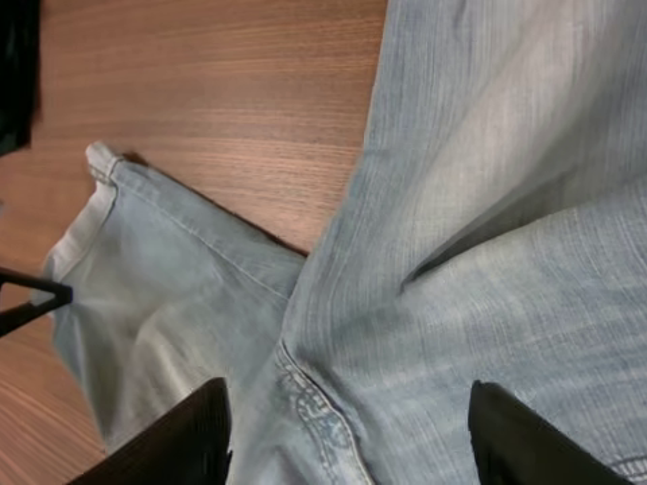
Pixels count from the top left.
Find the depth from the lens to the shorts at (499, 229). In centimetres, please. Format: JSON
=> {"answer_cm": 25.1}
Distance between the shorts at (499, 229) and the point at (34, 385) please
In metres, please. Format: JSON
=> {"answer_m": 0.485}
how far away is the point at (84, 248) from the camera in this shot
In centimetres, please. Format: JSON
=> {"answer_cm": 44.6}
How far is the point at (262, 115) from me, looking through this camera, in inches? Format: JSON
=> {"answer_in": 13.6}
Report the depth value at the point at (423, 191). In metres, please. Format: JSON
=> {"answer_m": 0.269}
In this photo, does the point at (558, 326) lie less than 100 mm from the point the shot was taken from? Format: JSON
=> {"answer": false}
